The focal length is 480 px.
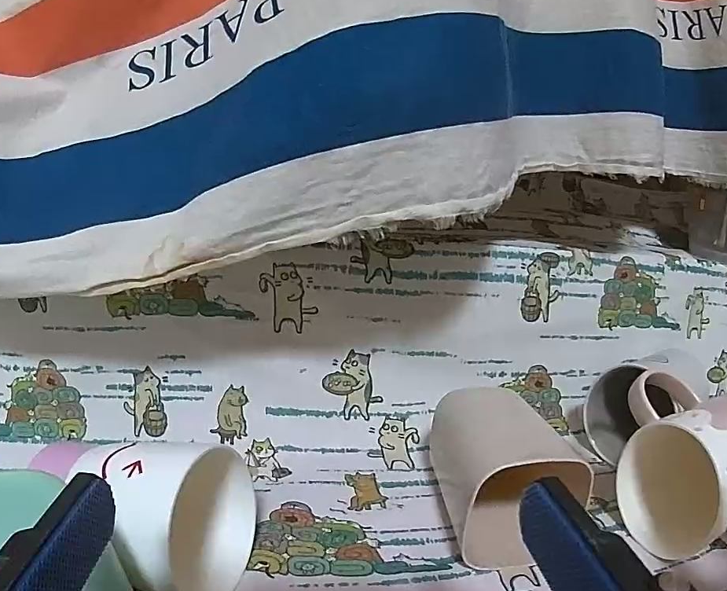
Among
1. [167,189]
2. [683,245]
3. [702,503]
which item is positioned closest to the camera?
[702,503]

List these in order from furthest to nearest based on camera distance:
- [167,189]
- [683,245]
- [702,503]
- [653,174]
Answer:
[683,245] → [653,174] → [167,189] → [702,503]

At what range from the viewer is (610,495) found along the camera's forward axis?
28.2 centimetres

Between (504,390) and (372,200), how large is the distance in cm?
14.8

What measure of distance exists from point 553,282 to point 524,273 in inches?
1.11

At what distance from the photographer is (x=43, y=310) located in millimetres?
306

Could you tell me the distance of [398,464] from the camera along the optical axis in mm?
326

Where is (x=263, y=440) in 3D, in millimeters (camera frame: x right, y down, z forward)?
(-72, 105, 333)

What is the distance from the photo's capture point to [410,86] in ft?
0.76

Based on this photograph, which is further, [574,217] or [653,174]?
[574,217]

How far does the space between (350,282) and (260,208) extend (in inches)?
4.65

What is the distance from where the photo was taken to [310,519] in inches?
10.23

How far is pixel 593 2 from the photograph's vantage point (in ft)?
0.92

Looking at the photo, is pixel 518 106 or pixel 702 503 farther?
pixel 518 106

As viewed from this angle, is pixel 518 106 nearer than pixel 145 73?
No

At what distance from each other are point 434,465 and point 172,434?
19.0 centimetres

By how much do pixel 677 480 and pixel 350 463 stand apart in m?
0.22

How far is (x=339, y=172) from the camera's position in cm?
23.7

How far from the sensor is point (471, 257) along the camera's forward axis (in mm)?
356

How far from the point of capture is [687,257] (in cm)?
39.2

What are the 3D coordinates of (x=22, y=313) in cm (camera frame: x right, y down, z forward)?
(-25.9, 0.9, 30.2)

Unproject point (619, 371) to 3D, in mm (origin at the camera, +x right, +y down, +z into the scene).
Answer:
(192, 52, 321)

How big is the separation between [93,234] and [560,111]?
326 mm
